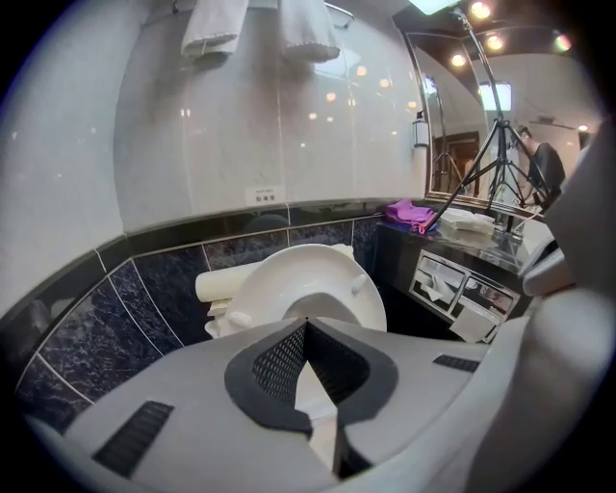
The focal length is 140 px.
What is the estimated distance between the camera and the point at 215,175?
29.3 centimetres

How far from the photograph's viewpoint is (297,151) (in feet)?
1.126

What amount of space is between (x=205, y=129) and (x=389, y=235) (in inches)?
25.21

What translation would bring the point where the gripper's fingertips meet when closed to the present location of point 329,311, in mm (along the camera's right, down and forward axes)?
(32, 57, 113)

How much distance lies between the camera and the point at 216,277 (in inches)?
12.39

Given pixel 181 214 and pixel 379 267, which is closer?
pixel 181 214

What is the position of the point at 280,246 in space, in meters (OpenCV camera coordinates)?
(-0.072, 0.009, 0.414)

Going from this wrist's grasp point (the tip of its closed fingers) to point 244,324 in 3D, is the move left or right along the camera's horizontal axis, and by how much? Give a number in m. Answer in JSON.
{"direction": "left", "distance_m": 0.095}

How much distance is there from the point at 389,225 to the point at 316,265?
0.399m

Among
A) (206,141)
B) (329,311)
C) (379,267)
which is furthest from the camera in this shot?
(379,267)

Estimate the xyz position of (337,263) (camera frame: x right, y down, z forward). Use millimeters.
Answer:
(55, 33, 244)

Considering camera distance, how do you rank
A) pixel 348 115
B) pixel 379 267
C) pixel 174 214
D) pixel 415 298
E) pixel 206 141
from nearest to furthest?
pixel 206 141
pixel 174 214
pixel 348 115
pixel 415 298
pixel 379 267

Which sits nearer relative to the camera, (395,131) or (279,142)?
(279,142)

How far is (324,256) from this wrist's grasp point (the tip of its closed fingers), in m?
0.136

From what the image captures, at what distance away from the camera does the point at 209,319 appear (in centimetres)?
39.9

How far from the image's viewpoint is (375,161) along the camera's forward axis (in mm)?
437

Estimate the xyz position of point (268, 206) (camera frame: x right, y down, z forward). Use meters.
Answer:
(-0.097, -0.097, 0.364)

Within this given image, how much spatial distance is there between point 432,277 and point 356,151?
456mm

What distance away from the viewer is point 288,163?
1.133 ft

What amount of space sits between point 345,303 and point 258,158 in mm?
367

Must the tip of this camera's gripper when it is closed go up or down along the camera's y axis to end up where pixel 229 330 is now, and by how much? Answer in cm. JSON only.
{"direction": "down", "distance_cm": 7.8}

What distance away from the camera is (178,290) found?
33.7 centimetres

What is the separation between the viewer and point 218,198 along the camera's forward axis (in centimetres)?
31.4

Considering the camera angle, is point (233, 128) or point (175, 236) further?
point (175, 236)

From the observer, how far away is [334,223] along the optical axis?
0.456m

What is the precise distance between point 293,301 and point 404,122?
2.489ft

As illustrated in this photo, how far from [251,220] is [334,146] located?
1.028ft
